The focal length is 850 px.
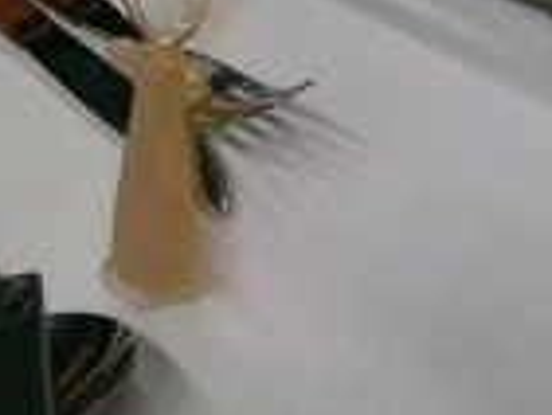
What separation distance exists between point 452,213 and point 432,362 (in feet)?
0.131

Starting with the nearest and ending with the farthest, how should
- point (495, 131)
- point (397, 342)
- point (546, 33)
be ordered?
point (397, 342)
point (495, 131)
point (546, 33)

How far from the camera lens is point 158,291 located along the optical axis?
0.598 feet

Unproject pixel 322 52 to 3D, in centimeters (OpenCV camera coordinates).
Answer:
(1.4, -4.3, 24.1)

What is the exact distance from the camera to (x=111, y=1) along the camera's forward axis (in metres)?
0.280

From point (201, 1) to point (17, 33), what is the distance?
0.057m

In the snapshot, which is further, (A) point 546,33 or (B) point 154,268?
(A) point 546,33

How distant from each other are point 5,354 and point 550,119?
162mm

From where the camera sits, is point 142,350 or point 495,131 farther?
point 495,131

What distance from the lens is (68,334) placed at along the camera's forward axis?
17.2 cm

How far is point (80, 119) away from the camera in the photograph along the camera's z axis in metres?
0.239

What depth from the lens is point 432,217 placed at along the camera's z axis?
0.191 m

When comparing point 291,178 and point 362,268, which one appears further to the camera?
point 291,178

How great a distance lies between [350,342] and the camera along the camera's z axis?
172mm

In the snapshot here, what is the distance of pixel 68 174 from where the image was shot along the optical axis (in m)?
0.224

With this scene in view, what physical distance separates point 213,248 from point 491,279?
6.4cm

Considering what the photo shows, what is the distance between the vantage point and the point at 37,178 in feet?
0.736

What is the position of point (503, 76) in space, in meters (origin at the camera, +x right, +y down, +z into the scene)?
(0.060, -0.034, 0.220)

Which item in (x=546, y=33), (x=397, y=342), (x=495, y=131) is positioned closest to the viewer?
(x=397, y=342)

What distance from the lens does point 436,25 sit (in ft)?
0.789

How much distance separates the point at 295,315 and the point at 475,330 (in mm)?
38

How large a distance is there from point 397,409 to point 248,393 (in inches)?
1.17

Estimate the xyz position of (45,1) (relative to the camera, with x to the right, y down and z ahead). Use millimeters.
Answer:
(-71, -64, 276)
